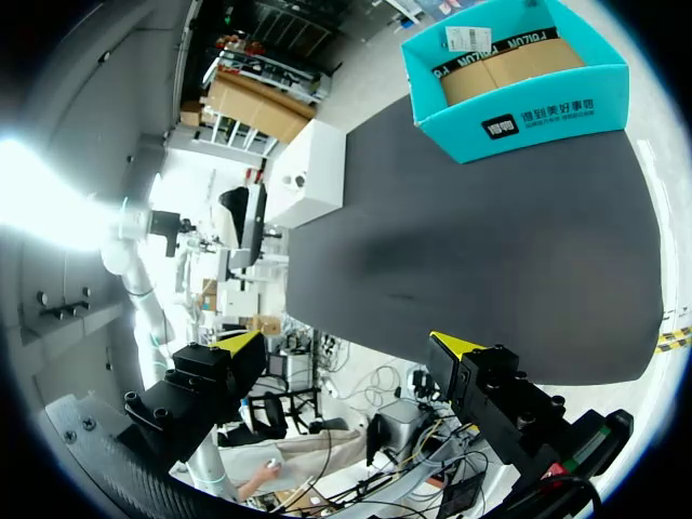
Q: How far does the camera sit from the spot at 385,200?
A: 57.3 centimetres
Q: Report the depth value at the spot at 241,292.
A: 369.4 centimetres
Q: Distance between the spot at 436,283 and the spot at 388,404 please
A: 101.1 centimetres
Q: Give an estimate of the distance between the spot at 385,200 and the spot at 378,362.
A: 129.7 centimetres
